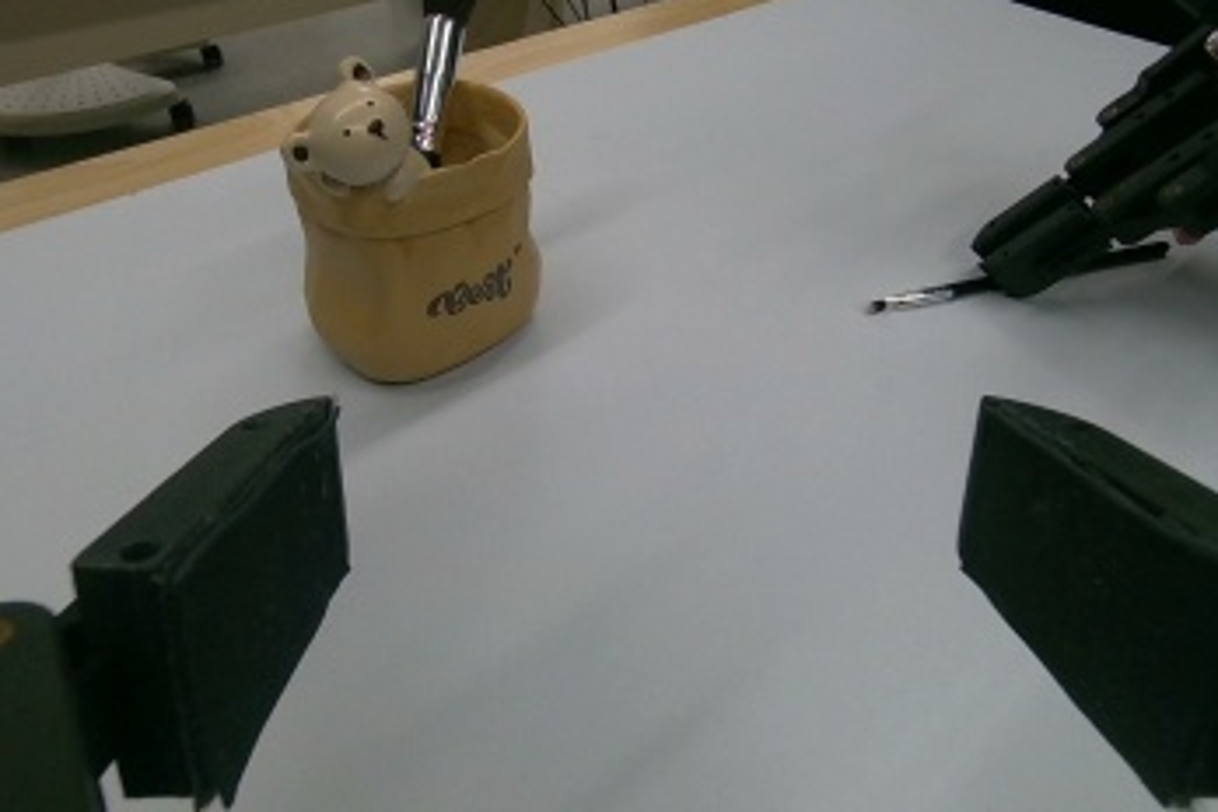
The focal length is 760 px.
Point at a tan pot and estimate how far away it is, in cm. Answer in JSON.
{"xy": [421, 260], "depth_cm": 23.7}
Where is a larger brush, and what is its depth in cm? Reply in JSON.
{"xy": [435, 71], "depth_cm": 25.7}
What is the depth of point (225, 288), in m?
0.310
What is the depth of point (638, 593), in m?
0.211
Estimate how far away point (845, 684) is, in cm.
19.2
